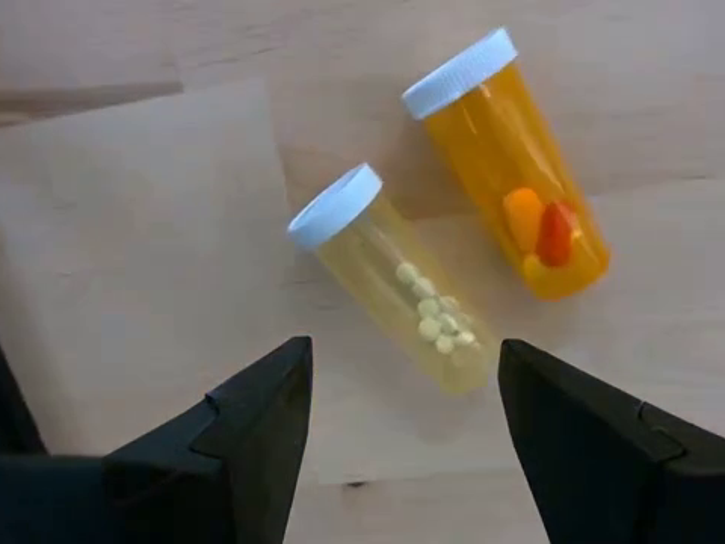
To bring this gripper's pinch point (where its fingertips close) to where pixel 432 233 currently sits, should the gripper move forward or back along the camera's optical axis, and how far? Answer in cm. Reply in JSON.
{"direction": "forward", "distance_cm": 4.8}

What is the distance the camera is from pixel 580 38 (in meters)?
0.136

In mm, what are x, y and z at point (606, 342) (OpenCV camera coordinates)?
(83, 24, 165)

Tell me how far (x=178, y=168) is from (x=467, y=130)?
0.095 meters

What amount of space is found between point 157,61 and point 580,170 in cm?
13.4

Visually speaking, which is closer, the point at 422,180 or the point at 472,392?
the point at 422,180

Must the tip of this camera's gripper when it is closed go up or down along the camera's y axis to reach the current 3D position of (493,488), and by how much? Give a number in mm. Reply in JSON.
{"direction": "down", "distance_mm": 66}

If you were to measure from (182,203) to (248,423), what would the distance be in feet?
0.387

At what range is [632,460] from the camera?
62 mm

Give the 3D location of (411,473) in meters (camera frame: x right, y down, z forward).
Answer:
(0.020, 0.080, 0.193)

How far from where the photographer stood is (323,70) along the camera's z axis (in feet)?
0.482

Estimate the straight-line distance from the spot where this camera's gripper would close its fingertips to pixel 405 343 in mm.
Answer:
56

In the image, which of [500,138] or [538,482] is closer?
[538,482]

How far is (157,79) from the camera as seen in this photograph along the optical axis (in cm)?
15.3

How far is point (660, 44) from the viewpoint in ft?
0.441

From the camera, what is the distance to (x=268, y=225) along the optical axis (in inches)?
6.50

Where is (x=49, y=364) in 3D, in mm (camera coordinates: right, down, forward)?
(-123, 37, 192)

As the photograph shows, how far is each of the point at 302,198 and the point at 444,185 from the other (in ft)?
0.151

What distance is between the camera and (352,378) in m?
0.181

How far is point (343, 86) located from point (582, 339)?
114 millimetres

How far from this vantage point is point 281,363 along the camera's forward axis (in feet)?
0.291

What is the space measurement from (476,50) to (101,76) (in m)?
0.116

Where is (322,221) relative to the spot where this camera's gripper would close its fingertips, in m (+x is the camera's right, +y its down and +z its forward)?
(-0.023, -0.034, 0.029)

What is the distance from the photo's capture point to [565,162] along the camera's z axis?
148 mm

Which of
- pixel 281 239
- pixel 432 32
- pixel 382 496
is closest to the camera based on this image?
pixel 432 32

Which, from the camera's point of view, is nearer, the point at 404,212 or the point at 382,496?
the point at 404,212

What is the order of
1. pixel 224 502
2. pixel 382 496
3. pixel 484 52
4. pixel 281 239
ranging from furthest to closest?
pixel 382 496, pixel 281 239, pixel 484 52, pixel 224 502
